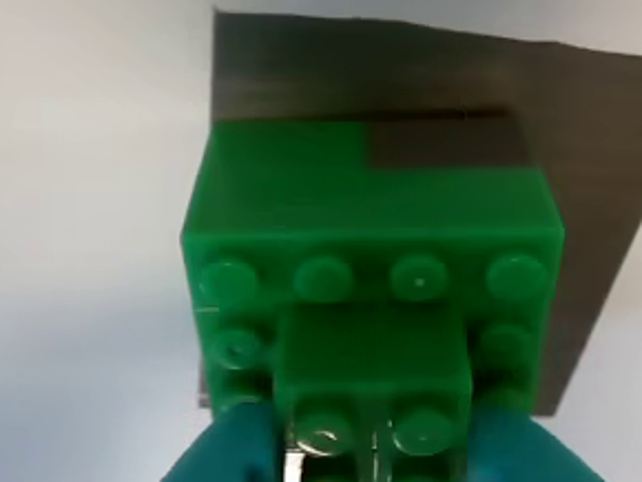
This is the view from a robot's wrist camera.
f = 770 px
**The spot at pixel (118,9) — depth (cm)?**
6.9 cm.

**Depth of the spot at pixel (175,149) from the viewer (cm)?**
7.7 cm.

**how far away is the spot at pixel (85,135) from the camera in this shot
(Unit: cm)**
7.6 cm.

